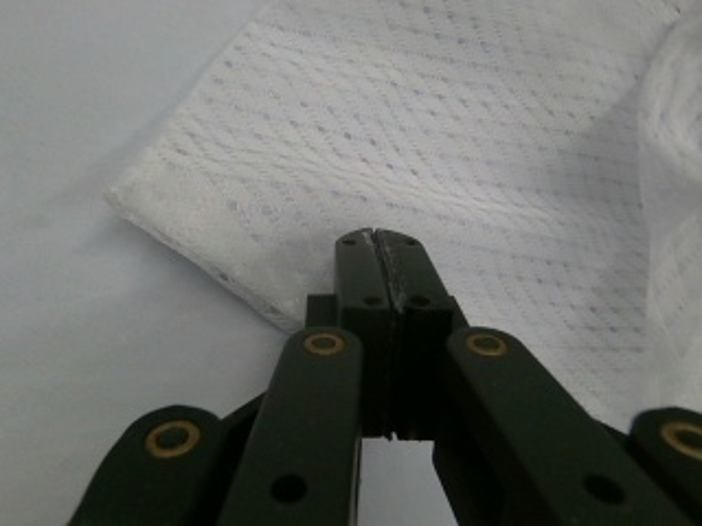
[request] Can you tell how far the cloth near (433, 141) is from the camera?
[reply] 13.4 cm
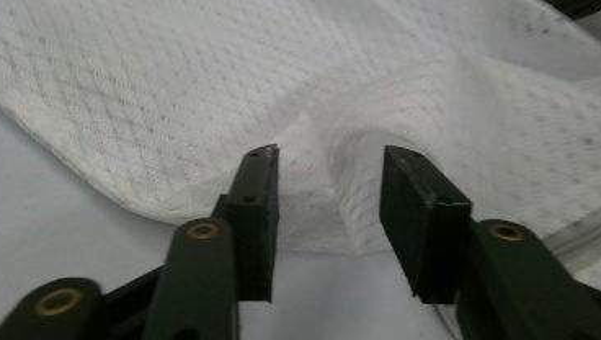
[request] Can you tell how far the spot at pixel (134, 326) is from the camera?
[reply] 6.0 cm
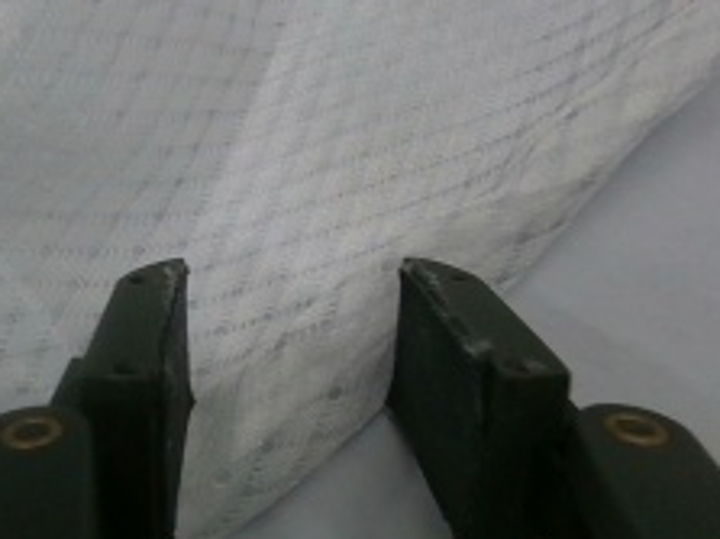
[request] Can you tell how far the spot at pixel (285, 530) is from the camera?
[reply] 10.6 cm
